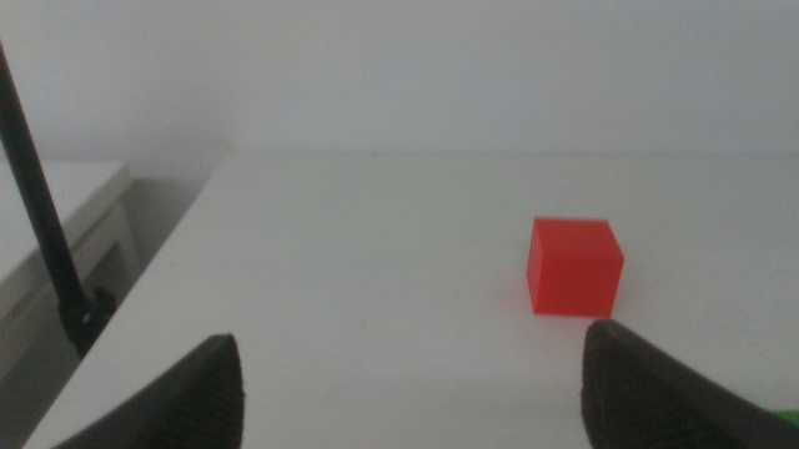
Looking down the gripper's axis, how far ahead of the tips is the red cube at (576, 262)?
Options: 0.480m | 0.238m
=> 0.238m
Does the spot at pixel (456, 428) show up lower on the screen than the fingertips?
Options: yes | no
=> yes
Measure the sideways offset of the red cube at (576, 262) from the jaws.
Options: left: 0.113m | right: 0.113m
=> right: 0.113m
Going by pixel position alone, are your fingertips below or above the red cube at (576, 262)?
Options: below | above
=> below
